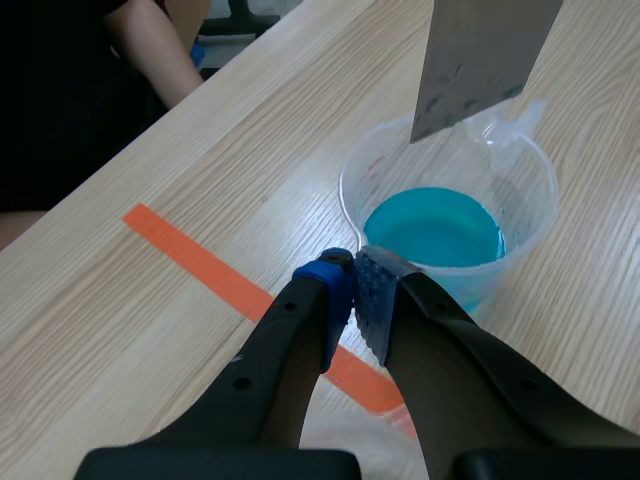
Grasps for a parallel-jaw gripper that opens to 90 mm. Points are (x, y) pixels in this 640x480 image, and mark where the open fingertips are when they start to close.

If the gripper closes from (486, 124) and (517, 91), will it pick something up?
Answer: No

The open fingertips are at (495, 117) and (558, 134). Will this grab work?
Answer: Yes

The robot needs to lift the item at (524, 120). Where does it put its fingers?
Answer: [[515, 137], [544, 101]]

